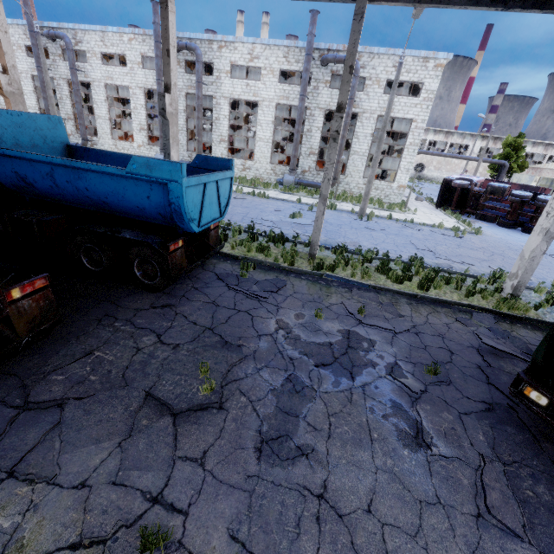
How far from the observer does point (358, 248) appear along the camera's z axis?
38.4 ft

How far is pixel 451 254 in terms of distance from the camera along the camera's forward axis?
44.7 ft

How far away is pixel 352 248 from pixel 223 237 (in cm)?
575

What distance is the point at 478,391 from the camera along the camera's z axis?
17.9 feet

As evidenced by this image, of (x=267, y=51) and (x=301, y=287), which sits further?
(x=267, y=51)

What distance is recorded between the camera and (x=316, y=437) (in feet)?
13.7

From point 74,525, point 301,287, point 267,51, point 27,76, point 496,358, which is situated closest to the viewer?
point 74,525

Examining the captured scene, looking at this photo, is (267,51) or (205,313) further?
(267,51)

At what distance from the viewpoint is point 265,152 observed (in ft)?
88.4

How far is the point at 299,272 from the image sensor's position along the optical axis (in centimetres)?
940

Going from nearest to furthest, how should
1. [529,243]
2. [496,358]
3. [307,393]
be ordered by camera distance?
[307,393], [496,358], [529,243]

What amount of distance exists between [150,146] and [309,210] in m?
21.5

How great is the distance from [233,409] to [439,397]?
3812mm

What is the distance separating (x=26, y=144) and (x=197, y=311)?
6.97 meters

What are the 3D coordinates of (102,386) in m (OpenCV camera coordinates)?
(-2.82, 1.77, 4.48)

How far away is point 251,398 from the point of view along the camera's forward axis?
4648 millimetres

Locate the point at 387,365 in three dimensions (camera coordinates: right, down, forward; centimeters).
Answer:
(231, 186, 579)

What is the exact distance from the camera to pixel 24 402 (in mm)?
4062

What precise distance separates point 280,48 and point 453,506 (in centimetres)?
2978

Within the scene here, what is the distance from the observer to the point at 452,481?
3.84 meters

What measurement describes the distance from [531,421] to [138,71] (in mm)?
36007

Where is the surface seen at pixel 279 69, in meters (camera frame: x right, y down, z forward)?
(0.19, -17.92, 23.94)

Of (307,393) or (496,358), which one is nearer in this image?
(307,393)
